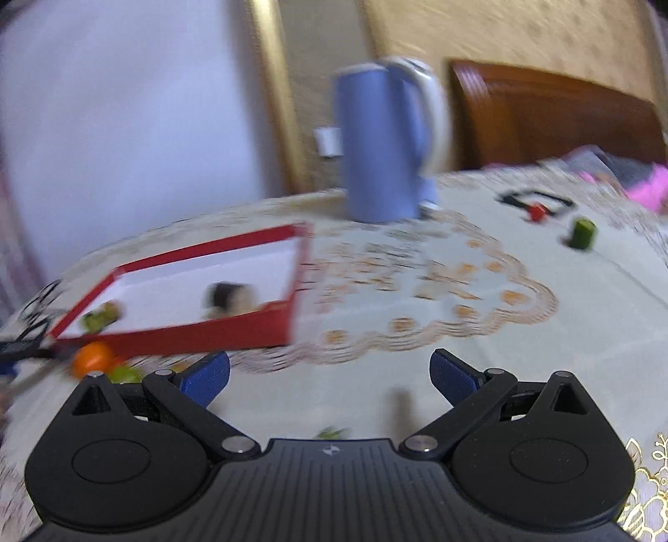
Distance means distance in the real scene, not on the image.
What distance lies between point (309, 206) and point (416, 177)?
0.804 feet

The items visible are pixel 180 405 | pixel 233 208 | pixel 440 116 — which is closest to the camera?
pixel 180 405

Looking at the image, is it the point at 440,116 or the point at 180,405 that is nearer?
the point at 180,405

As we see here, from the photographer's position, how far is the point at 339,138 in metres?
0.425

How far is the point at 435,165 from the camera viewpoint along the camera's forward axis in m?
0.375

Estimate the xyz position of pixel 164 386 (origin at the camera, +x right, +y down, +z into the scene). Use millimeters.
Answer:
(-48, 31, 77)

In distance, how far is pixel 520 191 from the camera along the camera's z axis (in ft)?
1.513

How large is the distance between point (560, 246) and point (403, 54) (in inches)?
35.55

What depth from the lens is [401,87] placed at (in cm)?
35.3

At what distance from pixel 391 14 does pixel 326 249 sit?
3.165ft

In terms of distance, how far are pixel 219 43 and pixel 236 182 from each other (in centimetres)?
51.0

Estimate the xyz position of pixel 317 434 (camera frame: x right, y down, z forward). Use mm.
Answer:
(-7, 87, 160)

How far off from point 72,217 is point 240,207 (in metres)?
0.843

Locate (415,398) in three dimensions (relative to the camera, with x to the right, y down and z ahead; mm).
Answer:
(49, 70, 168)

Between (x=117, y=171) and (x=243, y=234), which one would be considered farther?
(x=117, y=171)

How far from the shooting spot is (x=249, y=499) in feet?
0.133

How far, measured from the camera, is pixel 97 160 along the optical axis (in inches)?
33.62

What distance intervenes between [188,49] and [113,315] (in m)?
0.960

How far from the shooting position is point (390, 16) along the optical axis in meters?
0.765

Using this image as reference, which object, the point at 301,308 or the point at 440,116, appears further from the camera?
the point at 440,116

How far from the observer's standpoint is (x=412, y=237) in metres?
0.368

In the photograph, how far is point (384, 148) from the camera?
1.277 ft

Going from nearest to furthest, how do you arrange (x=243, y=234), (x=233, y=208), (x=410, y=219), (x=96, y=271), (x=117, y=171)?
(x=243, y=234), (x=410, y=219), (x=96, y=271), (x=233, y=208), (x=117, y=171)
